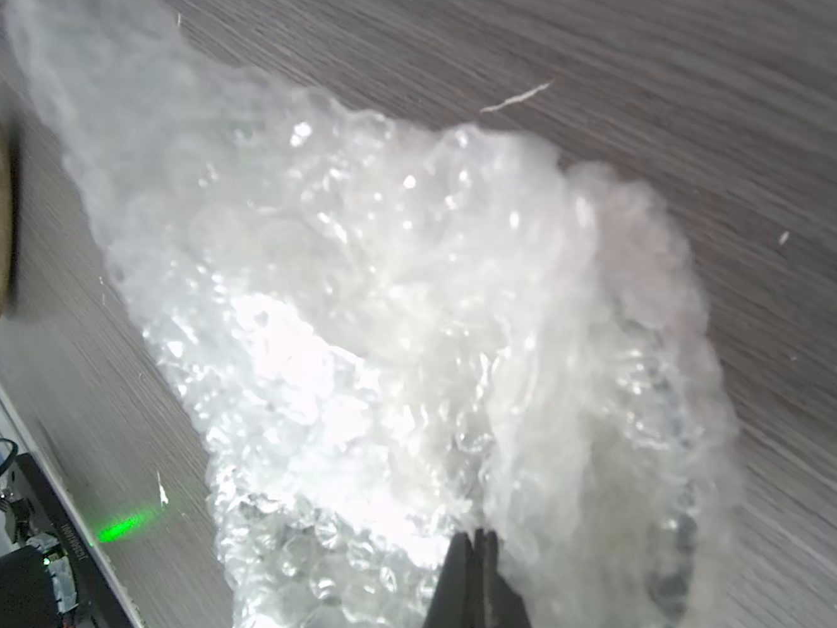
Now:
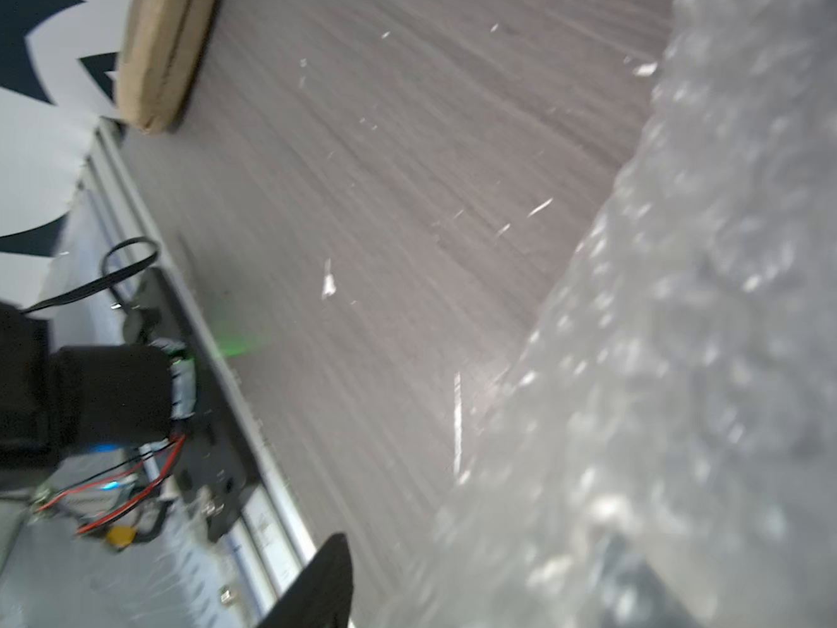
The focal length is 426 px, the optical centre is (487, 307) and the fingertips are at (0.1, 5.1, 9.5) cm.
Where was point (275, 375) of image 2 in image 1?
[139, 567]
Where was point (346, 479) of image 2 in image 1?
out of view
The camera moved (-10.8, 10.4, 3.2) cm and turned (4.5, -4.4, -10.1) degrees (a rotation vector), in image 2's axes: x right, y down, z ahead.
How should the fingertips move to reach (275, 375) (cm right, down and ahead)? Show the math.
Same point in image 1: (139, 567)
Lens distortion: small, but non-square pixels can throw off triangulation
Depth ≈ 25.9 cm
Right of the camera ≈ -12.9 cm
Down from the camera ≈ 3.9 cm
From the fingertips = (right, down, depth) - fingertips = (-12.9, 3.9, 25.9) - (0.1, 5.1, 9.5) = (-13.0, -1.2, 16.4) cm
Between the fingers? no
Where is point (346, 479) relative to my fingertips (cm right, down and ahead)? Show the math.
Same point in image 1: out of view, so can't triangulate
Depth ≈ 22.0 cm
Right of the camera ≈ -7.3 cm
Down from the camera ≈ 8.3 cm
From the fingertips = (right, down, depth) - fingertips = (-7.3, 8.3, 22.0) - (0.1, 5.1, 9.5) = (-7.4, 3.2, 12.5) cm
Between the fingers? no
